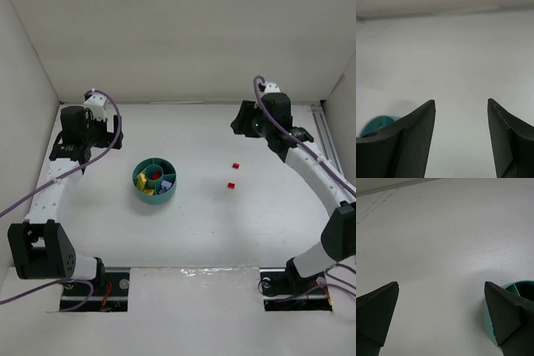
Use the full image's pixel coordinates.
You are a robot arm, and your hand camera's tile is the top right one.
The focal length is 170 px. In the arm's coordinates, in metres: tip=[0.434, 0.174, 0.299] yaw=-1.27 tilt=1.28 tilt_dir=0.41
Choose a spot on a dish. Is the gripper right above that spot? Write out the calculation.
Dish: at (374, 124)
Going straight down, the gripper lands at: (507, 130)
Gap right in the picture ≈ -0.321 m
Gap up in the picture ≈ 0.021 m
Picture right, in the arm's axes = (cos(yaw), sin(yaw)) = (cos(-1.27), sin(-1.27)) = (0.296, -0.955)
Picture up, in the arm's axes = (-sin(yaw), cos(yaw)) = (0.955, 0.296)
Move = gap right × picture right + gap up × picture up = -0.321 × (0.296, -0.955) + 0.021 × (0.955, 0.296) = (-0.075, 0.313) m
Goal = tip + move = (0.434, 0.174) + (-0.075, 0.313) = (0.359, 0.487) m
Length of the move = √((-0.075)² + 0.313²) = 0.322 m
Lined up (within 0.02 m)? 0.322 ≥ 0.02, so no
